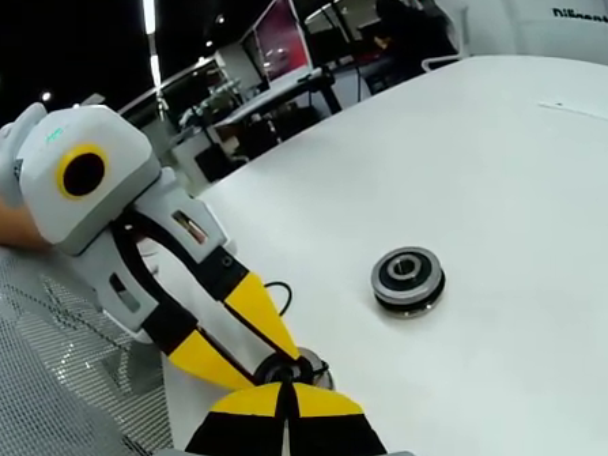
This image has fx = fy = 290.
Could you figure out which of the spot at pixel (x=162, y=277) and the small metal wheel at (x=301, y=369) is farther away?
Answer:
the spot at pixel (x=162, y=277)
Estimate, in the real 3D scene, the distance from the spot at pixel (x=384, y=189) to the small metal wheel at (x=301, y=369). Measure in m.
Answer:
0.199 m
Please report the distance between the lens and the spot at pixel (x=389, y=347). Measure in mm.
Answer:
139 mm
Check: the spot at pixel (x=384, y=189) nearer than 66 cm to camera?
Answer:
yes
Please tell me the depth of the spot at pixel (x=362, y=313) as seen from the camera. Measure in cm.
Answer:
16.6 cm
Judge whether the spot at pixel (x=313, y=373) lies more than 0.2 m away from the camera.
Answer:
no
